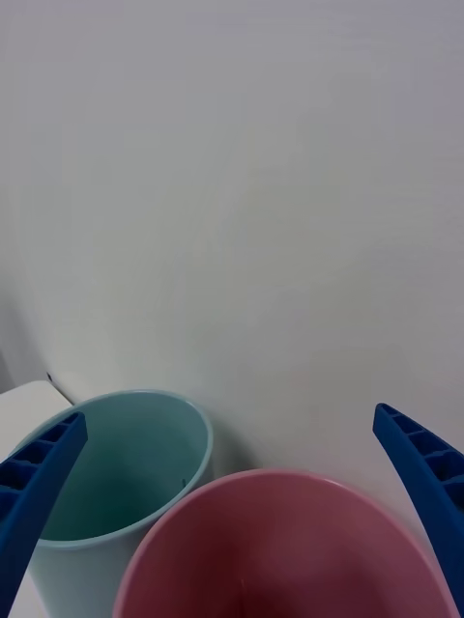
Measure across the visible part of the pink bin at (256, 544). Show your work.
Actual size ≈ 15.3 cm
Edge pixels: (141, 544), (417, 544)
Size in the image = 417 − 141 = 276 px
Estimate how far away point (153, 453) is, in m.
0.381
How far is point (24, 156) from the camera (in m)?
0.534
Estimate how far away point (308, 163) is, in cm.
21.3
